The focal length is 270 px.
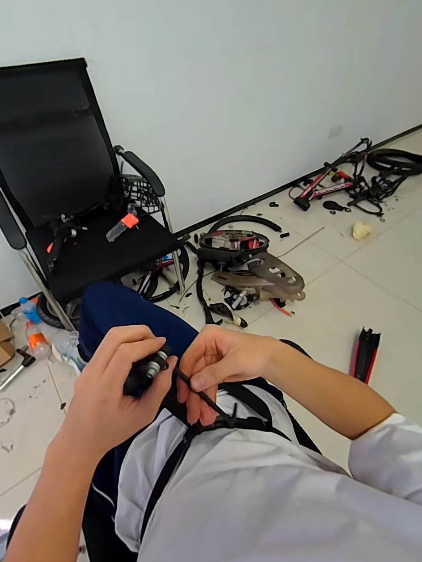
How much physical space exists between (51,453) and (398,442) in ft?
1.227

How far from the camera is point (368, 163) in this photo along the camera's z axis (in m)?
2.206

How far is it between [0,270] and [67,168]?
0.573 meters

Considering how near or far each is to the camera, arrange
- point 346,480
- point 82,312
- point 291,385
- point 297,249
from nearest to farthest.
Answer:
point 346,480
point 291,385
point 82,312
point 297,249

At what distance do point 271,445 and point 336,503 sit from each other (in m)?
0.133

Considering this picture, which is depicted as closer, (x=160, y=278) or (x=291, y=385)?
(x=291, y=385)

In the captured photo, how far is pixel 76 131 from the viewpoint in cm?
106.7

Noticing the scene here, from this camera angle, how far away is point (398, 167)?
6.602 ft

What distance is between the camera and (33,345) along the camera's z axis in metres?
1.170

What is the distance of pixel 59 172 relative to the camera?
1.100 meters

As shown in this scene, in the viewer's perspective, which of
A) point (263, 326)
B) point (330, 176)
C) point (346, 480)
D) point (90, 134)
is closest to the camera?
point (346, 480)

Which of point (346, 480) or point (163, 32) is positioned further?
point (163, 32)

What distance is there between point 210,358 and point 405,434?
0.245 meters

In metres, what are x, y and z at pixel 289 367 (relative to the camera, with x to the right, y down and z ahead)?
(0.101, 0.111, 0.348)

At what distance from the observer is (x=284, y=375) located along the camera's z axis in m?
0.350

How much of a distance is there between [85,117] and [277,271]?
1028mm

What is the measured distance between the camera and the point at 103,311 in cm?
57.6

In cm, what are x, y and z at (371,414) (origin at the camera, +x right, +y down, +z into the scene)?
(21.7, 18.1, 36.8)

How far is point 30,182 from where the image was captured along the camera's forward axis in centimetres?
105.0

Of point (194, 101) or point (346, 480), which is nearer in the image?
point (346, 480)

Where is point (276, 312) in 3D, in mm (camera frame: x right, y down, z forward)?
(327, 158, 1362)

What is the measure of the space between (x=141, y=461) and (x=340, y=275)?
1594mm

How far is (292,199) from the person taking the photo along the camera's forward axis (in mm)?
1977
